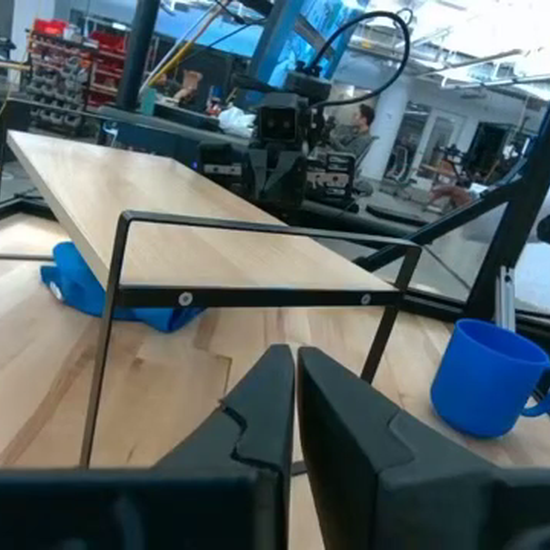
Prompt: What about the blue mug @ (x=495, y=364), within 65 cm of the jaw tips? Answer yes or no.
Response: yes

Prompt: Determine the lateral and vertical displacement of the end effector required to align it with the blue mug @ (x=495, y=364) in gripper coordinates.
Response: right: 22.7 cm and down: 18.5 cm

